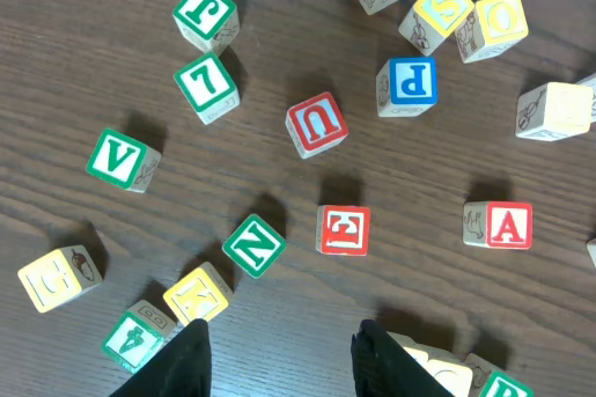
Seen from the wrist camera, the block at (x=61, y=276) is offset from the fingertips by 132 mm to the left.
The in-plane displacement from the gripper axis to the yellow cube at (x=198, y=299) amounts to 49 mm to the left and 79 mm down.
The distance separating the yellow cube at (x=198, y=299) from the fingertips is 145 mm.
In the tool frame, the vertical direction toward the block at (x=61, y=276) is down.
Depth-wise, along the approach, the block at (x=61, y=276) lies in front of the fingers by 116 mm.
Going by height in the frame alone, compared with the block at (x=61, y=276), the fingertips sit lower.
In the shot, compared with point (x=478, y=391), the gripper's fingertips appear higher.
